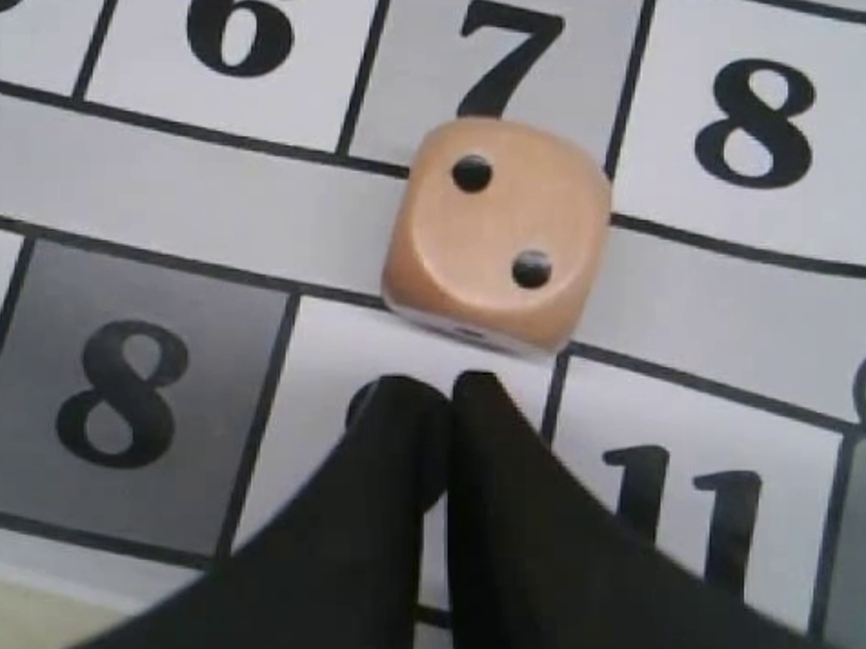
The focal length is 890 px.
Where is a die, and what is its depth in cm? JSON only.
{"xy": [501, 229], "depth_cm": 12.3}
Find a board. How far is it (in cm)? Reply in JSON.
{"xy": [140, 75], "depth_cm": 15.7}
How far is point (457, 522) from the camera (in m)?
0.104
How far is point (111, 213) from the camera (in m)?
0.153
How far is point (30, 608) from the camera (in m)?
0.142
